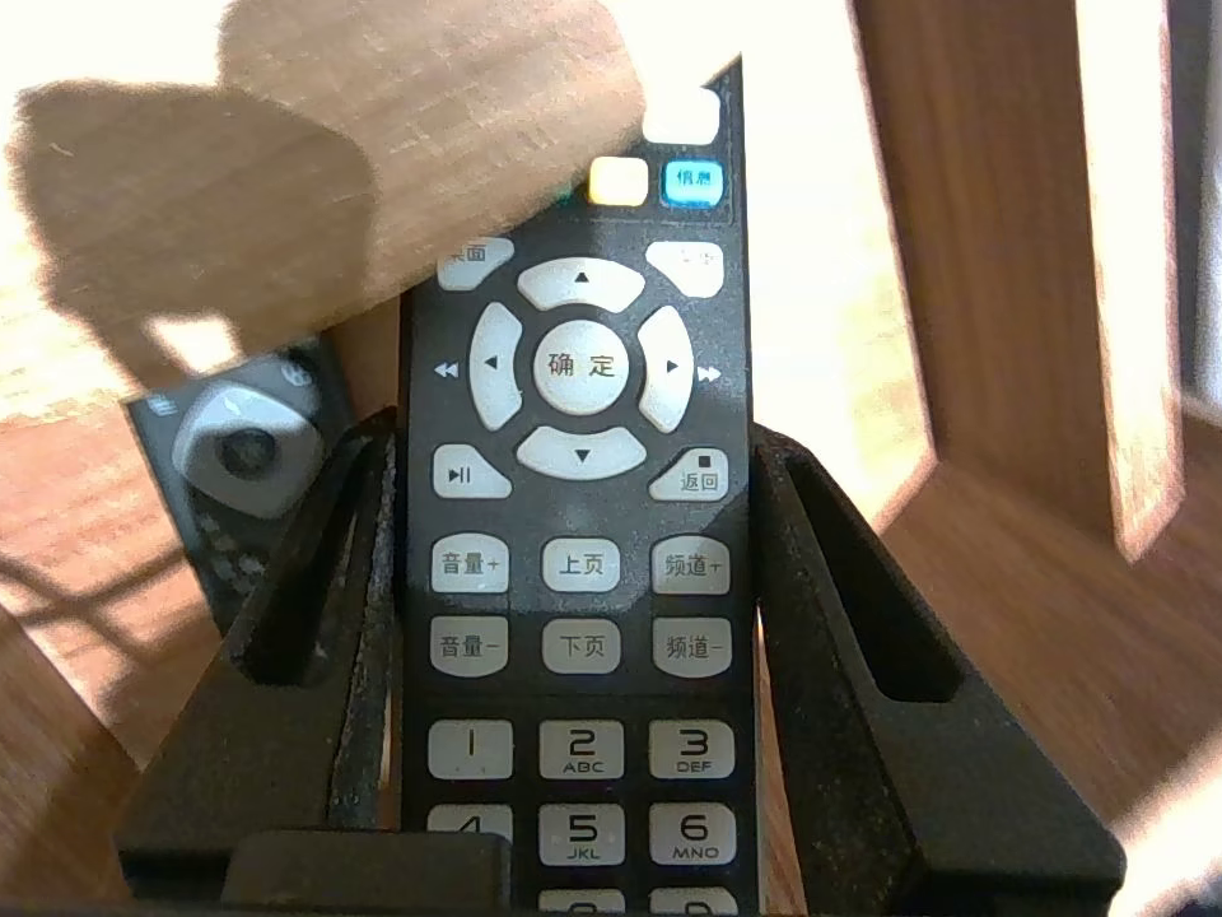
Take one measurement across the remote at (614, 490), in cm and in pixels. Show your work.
True size ≈ 3.9 cm
Edge pixels: (402, 495), (747, 488)
Apparent size = √((747 - 402)² + (495 - 488)²) = 345 px
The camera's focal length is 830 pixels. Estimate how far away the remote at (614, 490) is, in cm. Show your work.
Depth = focal length · true size / apparent size = 830 · 3.9 / 345 = 9.4 cm
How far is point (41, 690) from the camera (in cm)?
21.6
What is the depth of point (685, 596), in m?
0.093
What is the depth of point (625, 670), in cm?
9.2
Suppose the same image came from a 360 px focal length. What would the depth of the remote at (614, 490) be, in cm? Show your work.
Depth = focal length · true size / apparent size = 360 · 3.9 / 345 = 4.1 cm
